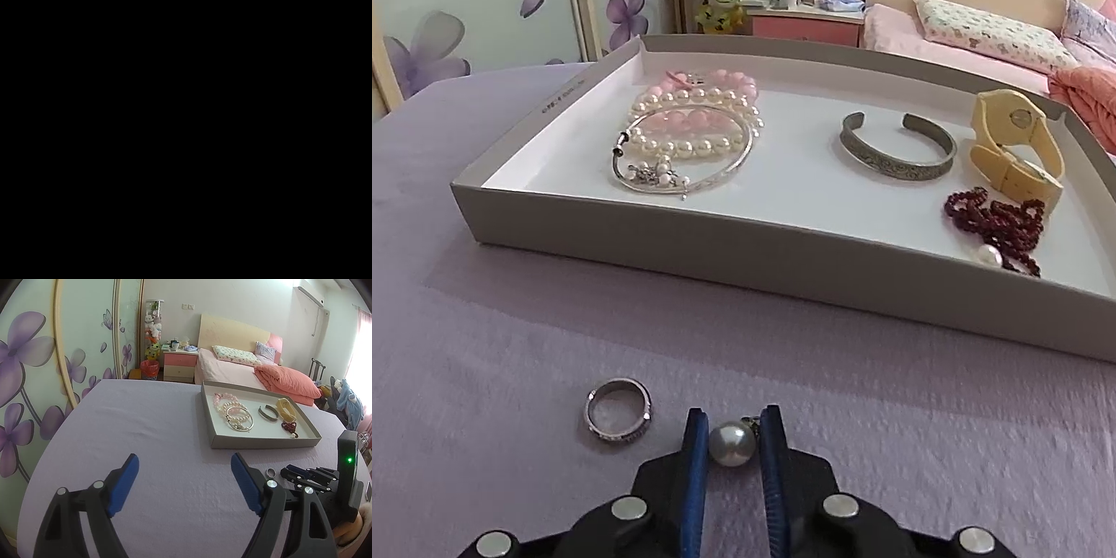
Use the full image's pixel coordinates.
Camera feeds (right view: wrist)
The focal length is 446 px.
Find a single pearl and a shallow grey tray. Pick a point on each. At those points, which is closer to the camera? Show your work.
Single pearl: at (733, 443), depth: about 11.9 cm
Shallow grey tray: at (807, 269), depth: about 14.5 cm
Comparison: 11.9 < 14.5
Closer to the camera: single pearl
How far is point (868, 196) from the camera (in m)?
0.200
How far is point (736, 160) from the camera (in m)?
0.208
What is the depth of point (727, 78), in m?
0.275
